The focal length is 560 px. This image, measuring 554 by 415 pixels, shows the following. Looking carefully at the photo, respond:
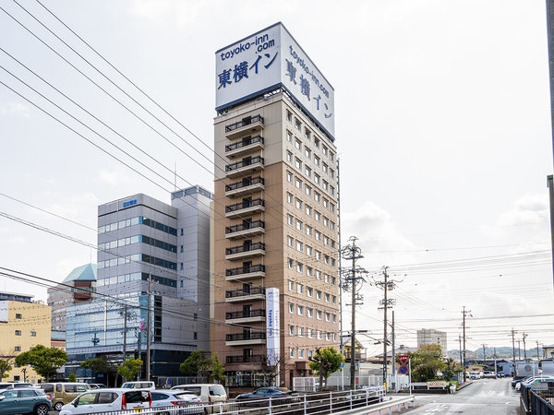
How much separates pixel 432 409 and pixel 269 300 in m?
30.7

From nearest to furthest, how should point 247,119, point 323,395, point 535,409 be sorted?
1. point 535,409
2. point 323,395
3. point 247,119

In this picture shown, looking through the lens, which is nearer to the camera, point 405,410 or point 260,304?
point 405,410

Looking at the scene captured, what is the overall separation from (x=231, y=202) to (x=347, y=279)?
31429mm

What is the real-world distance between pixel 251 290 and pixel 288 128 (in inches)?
900

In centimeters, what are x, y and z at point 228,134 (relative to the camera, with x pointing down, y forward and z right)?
(-1045, 7944, -690)

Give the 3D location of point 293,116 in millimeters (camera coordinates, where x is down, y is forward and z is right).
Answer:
(-12935, 79375, 2298)

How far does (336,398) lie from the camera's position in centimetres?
3141

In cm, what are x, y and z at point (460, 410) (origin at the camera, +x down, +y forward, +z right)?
(1328, 3641, 1196)

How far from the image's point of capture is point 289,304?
7169 centimetres

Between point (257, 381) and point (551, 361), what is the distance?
37.0 m

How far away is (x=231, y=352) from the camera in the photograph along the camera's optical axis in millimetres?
73125

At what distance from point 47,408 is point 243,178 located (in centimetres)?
4911

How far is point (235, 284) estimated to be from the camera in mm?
75562

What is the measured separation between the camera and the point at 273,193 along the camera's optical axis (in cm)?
7431

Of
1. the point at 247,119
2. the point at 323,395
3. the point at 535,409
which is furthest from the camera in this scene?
the point at 247,119

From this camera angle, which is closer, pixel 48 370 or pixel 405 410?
pixel 405 410

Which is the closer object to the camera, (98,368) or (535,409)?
(535,409)

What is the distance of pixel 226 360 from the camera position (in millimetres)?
73125

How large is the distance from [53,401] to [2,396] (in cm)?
876

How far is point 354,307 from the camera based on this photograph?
48250 mm

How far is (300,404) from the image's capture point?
27.9 meters

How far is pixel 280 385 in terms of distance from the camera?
66.1 m
